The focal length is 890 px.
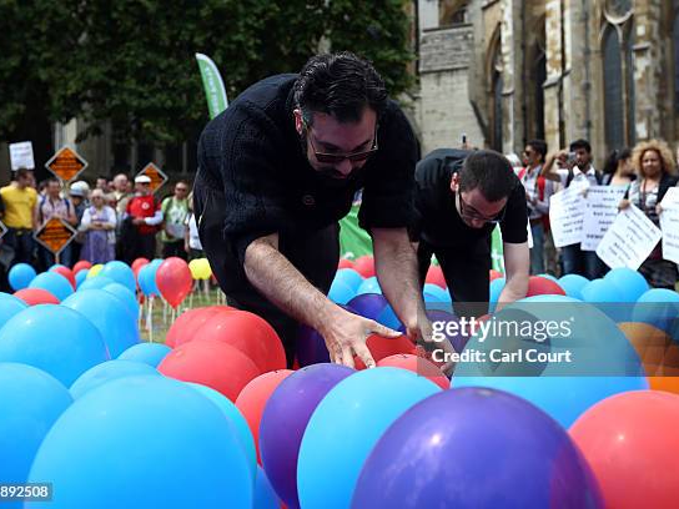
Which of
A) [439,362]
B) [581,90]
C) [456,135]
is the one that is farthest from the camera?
[456,135]

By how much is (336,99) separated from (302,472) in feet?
4.28

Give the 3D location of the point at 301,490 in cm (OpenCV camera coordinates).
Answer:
(-9, 58, 218)

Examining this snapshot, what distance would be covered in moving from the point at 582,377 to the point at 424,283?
415 centimetres

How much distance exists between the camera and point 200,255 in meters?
14.4

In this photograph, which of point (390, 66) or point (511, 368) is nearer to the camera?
point (511, 368)

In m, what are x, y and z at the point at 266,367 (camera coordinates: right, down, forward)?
(-0.30, 0.47, 3.72)

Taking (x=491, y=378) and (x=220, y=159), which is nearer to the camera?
(x=491, y=378)

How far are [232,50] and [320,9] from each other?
316 cm

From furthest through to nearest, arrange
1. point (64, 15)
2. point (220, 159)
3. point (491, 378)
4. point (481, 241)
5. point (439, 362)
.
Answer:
point (64, 15), point (481, 241), point (220, 159), point (439, 362), point (491, 378)

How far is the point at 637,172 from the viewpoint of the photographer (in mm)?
8737

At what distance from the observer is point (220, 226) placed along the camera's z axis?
4.41m

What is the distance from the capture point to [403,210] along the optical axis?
147 inches

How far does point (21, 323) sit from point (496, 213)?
7.59 ft

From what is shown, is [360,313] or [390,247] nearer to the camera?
[390,247]

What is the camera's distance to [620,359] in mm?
2747

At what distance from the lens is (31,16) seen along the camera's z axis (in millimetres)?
22907

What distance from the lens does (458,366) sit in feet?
9.37

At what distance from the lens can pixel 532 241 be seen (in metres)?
10.3

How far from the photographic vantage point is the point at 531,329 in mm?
2951

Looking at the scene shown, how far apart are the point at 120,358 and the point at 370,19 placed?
2234cm

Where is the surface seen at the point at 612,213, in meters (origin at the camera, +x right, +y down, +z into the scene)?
(2.77, -0.41, 9.01)

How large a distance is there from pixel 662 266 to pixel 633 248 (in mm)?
331
